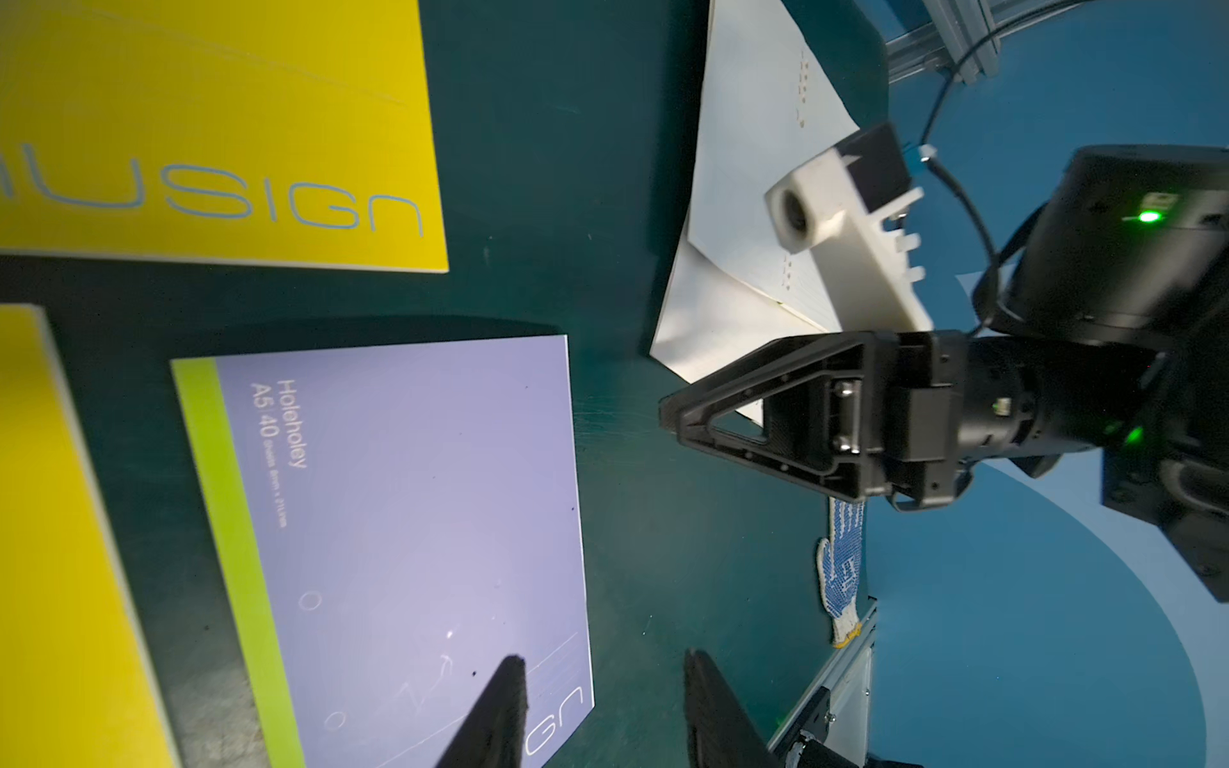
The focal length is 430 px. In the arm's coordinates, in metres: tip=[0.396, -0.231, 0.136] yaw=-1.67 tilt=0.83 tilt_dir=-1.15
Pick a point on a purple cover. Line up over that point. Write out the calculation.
Purple cover: at (412, 520)
Where the gripper would land: (416, 518)
Offset right in the image ≈ -0.001 m
Offset up in the image ≈ 0.000 m
Image right, in the arm's axes = (cos(yaw), sin(yaw)) = (cos(-1.67), sin(-1.67)) = (-0.099, -0.995)
Image up, in the arm's axes = (-sin(yaw), cos(yaw)) = (0.995, -0.099)
Move = offset right × image right + offset up × image up = -0.001 × (-0.099, -0.995) + 0.000 × (0.995, -0.099) = (0.000, 0.001) m
Target = tip + move = (0.396, -0.231) + (0.000, 0.001) = (0.396, -0.230) m
Distance to move = √(0.000² + 0.001²) = 0.001 m
Lined up before the move (within 0.02 m)? 0.001 < 0.02, so yes
